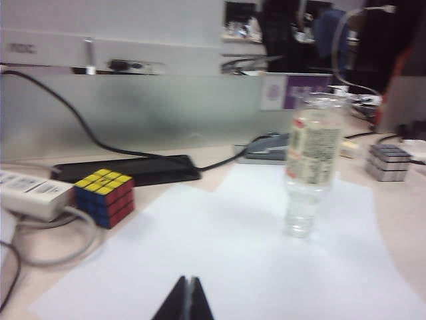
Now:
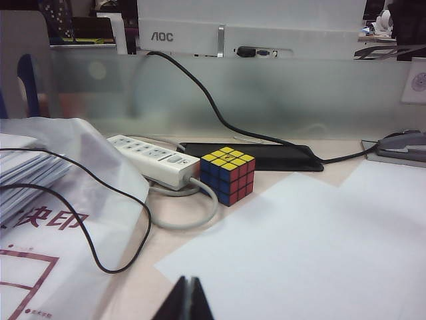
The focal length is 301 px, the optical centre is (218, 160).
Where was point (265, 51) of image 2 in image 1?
[138, 64]
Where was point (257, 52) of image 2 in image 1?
[130, 65]
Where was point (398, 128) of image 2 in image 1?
[261, 131]
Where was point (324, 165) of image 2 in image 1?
[202, 173]
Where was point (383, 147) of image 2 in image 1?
[249, 151]
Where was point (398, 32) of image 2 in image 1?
[267, 36]
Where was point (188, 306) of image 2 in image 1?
on the gripper
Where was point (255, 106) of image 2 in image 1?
[133, 120]
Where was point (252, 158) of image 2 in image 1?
[129, 178]
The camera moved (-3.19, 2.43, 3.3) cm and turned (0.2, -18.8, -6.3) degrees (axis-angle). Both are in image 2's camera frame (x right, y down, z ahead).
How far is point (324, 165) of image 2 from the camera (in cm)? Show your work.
Same point in image 1: (202, 173)
Lens distortion: small
Without the rotation = (202, 173) rotated by (-0.2, 18.8, 6.3) degrees = (301, 178)
Parallax in x = 301 - 324 = -23 px
Pixels from centre = 301 - 218 = 83 px
Depth = (focal length · move right - pixels from centre · move ahead) / parallax = (301 · (-3.19) - 83 · 3.3) / (-23) = (-960.19 - 273.9) / (-23) = -1234.09 / (-23) = 53.7 cm
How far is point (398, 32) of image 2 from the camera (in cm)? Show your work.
Same point in image 1: (267, 36)
Lens distortion: small
Without the rotation = (267, 36) rotated by (-0.2, 18.8, 6.3) degrees = (394, 34)
Parallax in x = 394 - 398 = -4 px, too small to triangulate
Estimated depth ≈ 196.5 cm
